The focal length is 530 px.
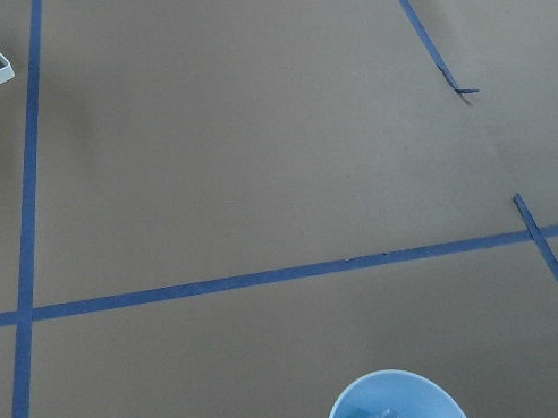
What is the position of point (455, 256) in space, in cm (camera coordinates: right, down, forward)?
(15.0, 4.0, 44.8)

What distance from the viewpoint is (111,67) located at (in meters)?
0.517

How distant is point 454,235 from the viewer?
1.506ft

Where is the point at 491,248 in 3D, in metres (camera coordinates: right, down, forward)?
(0.183, 0.034, 0.455)

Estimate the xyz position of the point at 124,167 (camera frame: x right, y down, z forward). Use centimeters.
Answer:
(-13.8, -3.7, 46.9)

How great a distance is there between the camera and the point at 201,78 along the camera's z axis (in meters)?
0.521

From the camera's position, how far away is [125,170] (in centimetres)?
46.7

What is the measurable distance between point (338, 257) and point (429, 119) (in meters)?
0.179

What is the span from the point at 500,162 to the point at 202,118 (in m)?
0.285

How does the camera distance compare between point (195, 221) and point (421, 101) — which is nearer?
point (195, 221)

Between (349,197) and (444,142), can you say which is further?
(444,142)

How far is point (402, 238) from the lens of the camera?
454 millimetres

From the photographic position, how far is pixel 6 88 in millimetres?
495

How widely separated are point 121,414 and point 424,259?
0.263 meters

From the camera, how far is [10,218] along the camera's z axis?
1.404 feet

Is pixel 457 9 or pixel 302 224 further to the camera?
pixel 457 9

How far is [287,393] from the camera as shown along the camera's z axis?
34.5 centimetres

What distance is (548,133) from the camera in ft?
1.704

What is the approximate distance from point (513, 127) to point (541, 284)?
16.5 centimetres

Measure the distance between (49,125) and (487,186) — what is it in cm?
40.6

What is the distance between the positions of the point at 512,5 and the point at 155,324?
1.772ft

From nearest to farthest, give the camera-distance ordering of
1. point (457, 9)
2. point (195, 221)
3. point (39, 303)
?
1. point (39, 303)
2. point (195, 221)
3. point (457, 9)

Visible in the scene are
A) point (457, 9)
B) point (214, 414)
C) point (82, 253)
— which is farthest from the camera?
point (457, 9)
